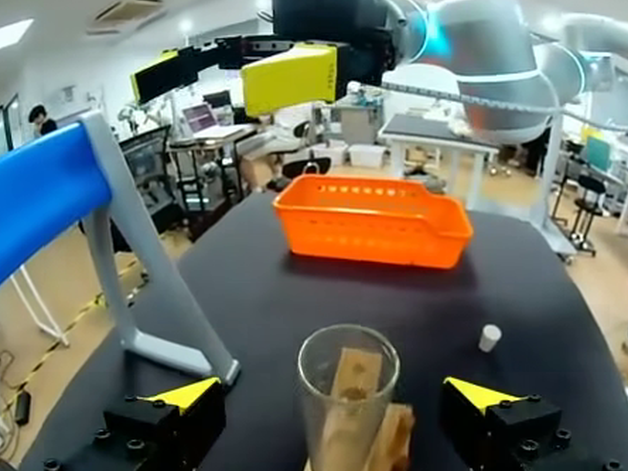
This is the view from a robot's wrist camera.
i need the depth for point (328,197)
(Unit: m) 0.556 m
i need the depth for point (272,468)
(Unit: m) 0.191 m
i need the depth for point (105,176)
(Unit: m) 0.180 m
i need the depth for point (429,36)
(Unit: m) 0.253 m
i need the depth for point (253,334)
(Unit: m) 0.333 m
